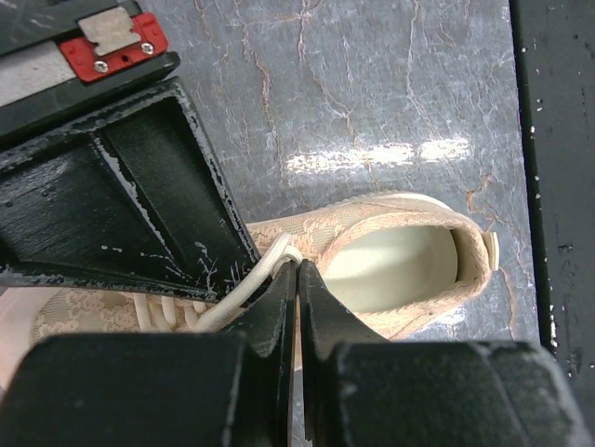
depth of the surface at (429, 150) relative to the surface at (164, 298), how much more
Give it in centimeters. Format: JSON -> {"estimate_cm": 7.1}
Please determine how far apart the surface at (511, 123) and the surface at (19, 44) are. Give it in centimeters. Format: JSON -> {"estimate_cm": 25.9}
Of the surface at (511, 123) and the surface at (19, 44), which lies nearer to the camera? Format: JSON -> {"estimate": "surface at (19, 44)"}
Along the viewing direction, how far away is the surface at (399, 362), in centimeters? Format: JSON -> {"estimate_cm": 3.2}
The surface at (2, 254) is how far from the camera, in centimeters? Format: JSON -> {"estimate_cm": 8.7}
